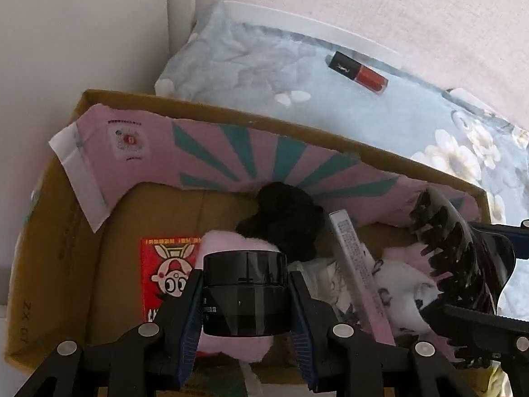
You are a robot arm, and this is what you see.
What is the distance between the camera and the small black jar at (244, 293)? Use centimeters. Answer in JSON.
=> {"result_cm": 10.1}
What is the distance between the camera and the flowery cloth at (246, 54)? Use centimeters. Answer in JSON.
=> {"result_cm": 32.4}
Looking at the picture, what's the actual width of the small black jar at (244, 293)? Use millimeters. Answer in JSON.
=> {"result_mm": 34}
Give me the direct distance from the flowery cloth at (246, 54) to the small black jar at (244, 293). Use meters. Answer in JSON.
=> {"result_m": 0.346}
